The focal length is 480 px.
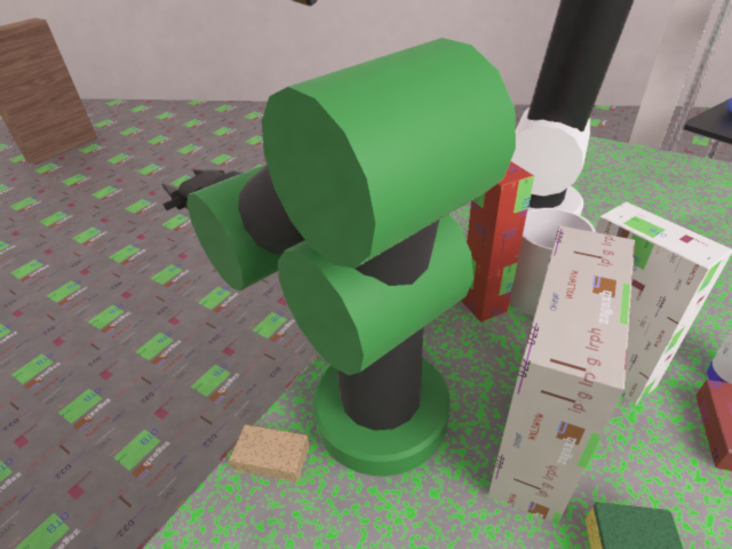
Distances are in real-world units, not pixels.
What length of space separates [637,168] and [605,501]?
65.4 cm

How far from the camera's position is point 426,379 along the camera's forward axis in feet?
1.625

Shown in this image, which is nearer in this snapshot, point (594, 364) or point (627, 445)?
point (594, 364)

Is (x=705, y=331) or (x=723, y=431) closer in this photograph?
(x=723, y=431)

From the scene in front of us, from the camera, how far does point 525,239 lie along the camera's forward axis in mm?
553

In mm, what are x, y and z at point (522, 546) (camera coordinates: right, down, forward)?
(131, 228, 403)

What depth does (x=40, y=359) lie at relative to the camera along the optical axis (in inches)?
59.43

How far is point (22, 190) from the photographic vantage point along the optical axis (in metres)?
2.364

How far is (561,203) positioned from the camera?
2.381 ft

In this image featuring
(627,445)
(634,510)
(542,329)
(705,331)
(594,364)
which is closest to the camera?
(594,364)

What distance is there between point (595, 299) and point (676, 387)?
25.6cm

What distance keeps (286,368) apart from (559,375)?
1.204 m

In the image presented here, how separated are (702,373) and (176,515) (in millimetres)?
560

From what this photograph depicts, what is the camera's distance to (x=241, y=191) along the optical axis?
1.432 ft

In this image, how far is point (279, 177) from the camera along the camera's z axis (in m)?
0.299

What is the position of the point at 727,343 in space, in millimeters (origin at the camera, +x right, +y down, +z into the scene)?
(370, 71, 490)

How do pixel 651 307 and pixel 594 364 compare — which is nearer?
pixel 594 364

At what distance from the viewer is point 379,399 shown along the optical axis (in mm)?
421

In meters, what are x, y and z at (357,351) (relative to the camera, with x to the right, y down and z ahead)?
(-0.006, 0.053, 0.331)

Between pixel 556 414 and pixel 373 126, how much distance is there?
23.2 centimetres

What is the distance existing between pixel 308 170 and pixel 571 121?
1.626 feet

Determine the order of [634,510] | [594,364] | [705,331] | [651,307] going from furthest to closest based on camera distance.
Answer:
1. [705,331]
2. [651,307]
3. [634,510]
4. [594,364]

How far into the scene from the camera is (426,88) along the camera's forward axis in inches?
9.95
